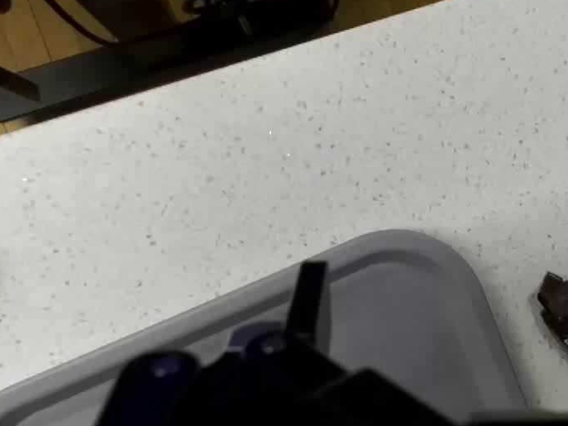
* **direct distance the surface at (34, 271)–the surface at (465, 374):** 9.8in
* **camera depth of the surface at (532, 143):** 13.8in
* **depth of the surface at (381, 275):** 13.8in
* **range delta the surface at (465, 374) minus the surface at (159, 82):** -30.4in
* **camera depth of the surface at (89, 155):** 13.6in
